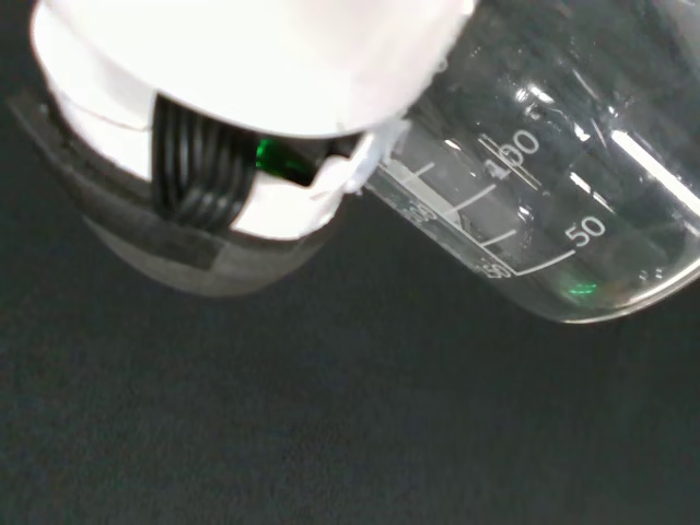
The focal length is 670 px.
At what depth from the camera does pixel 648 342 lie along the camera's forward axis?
359 millimetres

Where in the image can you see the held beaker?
(547, 185)

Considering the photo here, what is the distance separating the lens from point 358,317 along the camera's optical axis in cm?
28.4

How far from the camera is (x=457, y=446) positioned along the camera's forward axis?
307 mm

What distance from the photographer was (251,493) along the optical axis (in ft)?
0.87

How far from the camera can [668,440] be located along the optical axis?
36.7 cm

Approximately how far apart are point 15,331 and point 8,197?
0.149 feet

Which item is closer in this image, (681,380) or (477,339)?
(477,339)

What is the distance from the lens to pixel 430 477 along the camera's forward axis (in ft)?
0.99

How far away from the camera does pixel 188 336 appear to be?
0.828 ft

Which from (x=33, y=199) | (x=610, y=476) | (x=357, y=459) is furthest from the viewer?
(x=610, y=476)

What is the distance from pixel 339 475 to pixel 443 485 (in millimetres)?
53

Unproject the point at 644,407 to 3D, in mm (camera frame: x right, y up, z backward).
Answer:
(155, -77, -359)

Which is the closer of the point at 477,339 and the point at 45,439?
the point at 45,439

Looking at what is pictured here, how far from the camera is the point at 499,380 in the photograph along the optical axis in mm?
317

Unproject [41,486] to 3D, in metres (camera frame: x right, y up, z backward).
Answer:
(-0.107, -0.076, -0.231)

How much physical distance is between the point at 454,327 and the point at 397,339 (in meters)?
0.03

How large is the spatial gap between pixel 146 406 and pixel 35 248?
2.67 inches
